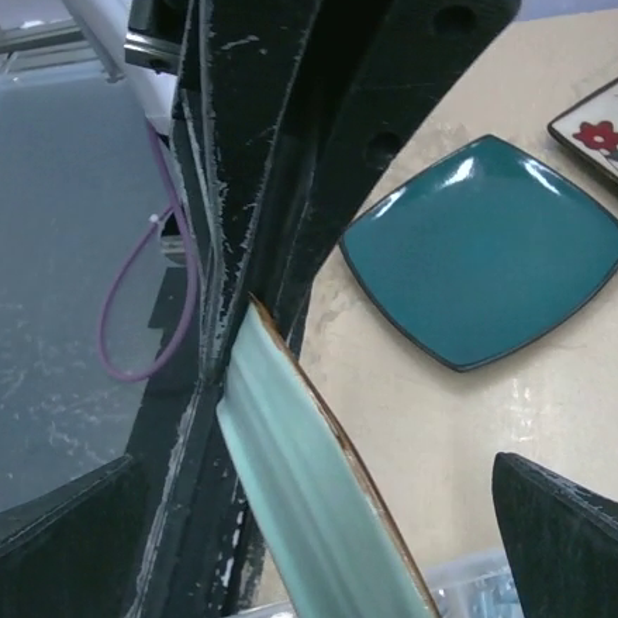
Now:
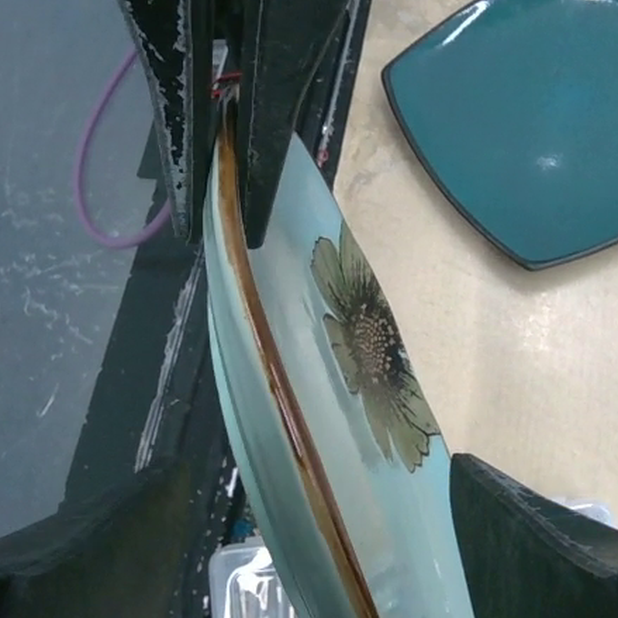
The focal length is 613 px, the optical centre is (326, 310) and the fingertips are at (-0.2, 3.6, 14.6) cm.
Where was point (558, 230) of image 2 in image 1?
[478, 340]
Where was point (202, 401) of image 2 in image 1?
[200, 505]
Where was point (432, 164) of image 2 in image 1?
[380, 299]
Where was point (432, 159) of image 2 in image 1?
[379, 296]
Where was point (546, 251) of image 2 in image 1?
[471, 356]
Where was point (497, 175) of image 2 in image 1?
[428, 303]
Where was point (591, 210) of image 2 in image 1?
[501, 323]
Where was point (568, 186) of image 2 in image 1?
[482, 307]
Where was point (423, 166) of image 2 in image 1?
[373, 303]
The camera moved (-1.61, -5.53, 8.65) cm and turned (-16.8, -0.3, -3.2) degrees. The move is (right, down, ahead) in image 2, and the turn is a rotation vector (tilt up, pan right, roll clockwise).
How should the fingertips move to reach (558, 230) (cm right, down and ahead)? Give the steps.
Same point in image 1: (478, 340)
Lens distortion: small
Without the rotation = (478, 340) rotated by (16.8, 0.3, 3.2) degrees = (489, 166)
Shift in x = 489 − 558 = -69 px
Pixels from centre = 489 − 326 = 163 px
Depth = (focal length × move right − pixels from centre × move ahead) / shift = (613 × (-1.61) − 163 × 8.65) / (-69) = (-986.93 − 1409.95) / (-69) = -2396.88 / (-69) = 34.7 cm
Right of the camera = (x − centre x) × depth / focal length = (558 − 326) × 34.7 / 613 = 13.1 cm
Down from the camera = (y − centre y) × depth / focal length = (230 − 310) × 34.7 / 613 = -4.5 cm
From the fingertips = (right, down, depth) − fingertips = (13.1, -4.5, 34.7) − (-0.2, 3.6, 14.6) = (13.3, -8.1, 20.1) cm
Between the fingers? no
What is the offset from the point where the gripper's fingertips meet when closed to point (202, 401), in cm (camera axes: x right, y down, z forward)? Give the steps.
Same point in image 1: (200, 505)
Lens distortion: small
Without the rotation = (200, 505) rotated by (16.8, 0.3, 3.2) degrees = (204, 312)
Shift in y = 312 − 401 = -89 px
Pixels from centre = 312 − 310 = 2 px
Depth = (focal length × move down − pixels from centre × move ahead) / shift = (613 × (-5.53) − 2 × 8.65) / (-89) = (-3389.89 − 17.3) / (-89) = -3407.19 / (-89) = 38.3 cm
Right of the camera = (x − centre x) × depth / focal length = (202 − 326) × 38.3 / 613 = -7.7 cm
Down from the camera = (y − centre y) × depth / focal length = (401 − 310) × 38.3 / 613 = 5.7 cm
From the fingertips = (right, down, depth) − fingertips = (-7.7, 5.7, 38.3) − (-0.2, 3.6, 14.6) = (-7.5, 2.1, 23.7) cm
Between the fingers? no
